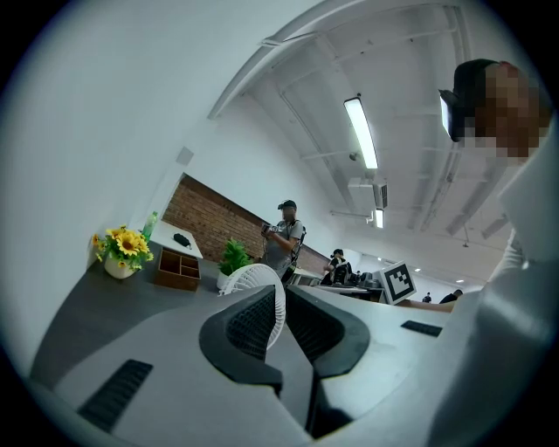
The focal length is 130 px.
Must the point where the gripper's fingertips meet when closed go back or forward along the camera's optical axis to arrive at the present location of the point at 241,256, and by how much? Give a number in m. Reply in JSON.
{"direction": "forward", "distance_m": 0.601}

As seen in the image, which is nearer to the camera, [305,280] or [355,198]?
[355,198]

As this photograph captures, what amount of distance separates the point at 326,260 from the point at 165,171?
17.019 ft

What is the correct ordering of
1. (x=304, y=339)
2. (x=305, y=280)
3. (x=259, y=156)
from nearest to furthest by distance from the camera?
(x=304, y=339), (x=259, y=156), (x=305, y=280)

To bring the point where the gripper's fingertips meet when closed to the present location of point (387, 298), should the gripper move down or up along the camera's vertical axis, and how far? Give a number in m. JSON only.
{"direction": "down", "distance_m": 0.074}

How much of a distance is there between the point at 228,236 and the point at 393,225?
554.4 cm

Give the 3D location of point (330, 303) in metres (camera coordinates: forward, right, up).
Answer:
(0.074, 0.029, -0.050)

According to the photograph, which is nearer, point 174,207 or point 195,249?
point 195,249

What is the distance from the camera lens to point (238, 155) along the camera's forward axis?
6.911 feet

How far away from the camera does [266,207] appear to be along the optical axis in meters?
2.72

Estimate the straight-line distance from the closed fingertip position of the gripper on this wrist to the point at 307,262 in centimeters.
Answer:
420.5

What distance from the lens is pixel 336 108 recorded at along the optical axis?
179.7 centimetres

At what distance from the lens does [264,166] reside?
2483mm

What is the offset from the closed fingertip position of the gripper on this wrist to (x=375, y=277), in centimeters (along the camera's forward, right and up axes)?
(10.9, 16.9, -4.9)

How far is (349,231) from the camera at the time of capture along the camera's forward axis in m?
5.14

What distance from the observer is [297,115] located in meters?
2.09

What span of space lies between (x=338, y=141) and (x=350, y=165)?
0.66 metres

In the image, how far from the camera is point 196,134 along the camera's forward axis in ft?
4.63

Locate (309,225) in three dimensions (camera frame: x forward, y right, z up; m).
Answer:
(3.760, 0.745, -0.038)

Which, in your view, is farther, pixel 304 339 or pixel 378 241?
pixel 378 241

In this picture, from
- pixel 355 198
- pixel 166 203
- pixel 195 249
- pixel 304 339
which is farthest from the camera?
pixel 355 198

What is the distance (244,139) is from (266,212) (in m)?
1.48

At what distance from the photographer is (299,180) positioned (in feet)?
10.40

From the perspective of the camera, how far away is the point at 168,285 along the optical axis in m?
0.44

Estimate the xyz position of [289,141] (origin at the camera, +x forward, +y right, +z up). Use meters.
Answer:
(2.750, 0.136, 1.882)

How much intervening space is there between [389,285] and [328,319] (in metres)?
0.20

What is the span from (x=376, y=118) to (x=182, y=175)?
3356 mm
